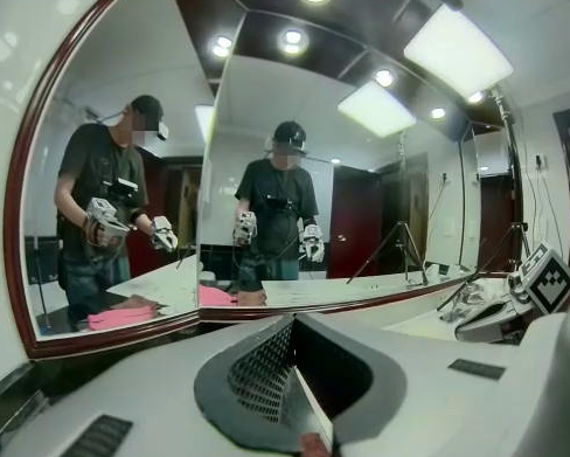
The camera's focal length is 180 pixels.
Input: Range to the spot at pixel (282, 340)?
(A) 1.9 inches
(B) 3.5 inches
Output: (B)
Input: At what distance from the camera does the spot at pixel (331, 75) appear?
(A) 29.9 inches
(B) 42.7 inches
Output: (A)
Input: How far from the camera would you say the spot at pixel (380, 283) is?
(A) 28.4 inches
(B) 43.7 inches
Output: (B)
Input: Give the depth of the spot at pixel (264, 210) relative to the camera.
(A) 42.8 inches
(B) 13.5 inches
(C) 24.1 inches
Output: (A)
